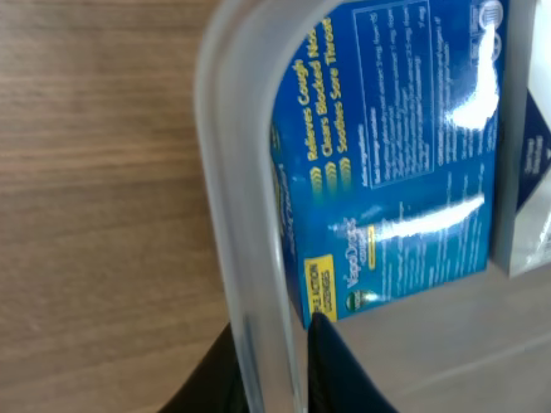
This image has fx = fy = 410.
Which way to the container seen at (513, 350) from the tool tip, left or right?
right

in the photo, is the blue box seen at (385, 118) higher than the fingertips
yes

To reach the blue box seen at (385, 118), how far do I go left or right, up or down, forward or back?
right 3.0 cm / up 3.8 cm / forward 4.6 cm

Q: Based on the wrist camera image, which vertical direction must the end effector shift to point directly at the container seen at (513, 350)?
down

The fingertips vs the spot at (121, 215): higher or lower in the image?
lower

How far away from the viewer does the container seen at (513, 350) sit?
24.6 cm

